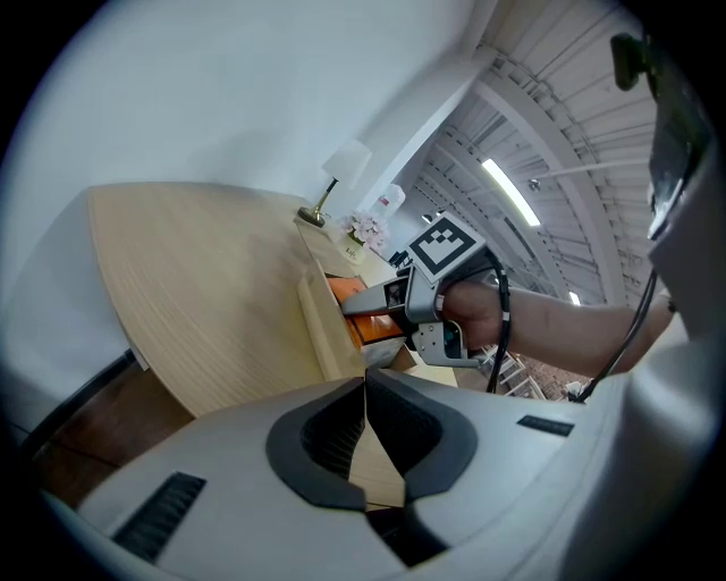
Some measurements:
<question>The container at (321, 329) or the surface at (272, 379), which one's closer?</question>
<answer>The surface at (272, 379).</answer>
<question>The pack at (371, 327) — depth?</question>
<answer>21.1cm.</answer>
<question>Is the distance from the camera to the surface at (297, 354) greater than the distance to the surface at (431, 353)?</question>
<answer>Yes.</answer>
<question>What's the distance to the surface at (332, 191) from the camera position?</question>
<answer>118.5cm.</answer>
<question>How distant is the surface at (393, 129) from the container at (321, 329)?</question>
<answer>142.6cm.</answer>
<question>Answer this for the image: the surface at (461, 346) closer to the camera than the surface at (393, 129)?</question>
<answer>Yes.</answer>
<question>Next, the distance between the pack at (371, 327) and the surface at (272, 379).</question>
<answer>13.6cm.</answer>
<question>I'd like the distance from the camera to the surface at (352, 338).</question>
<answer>20.0cm.</answer>
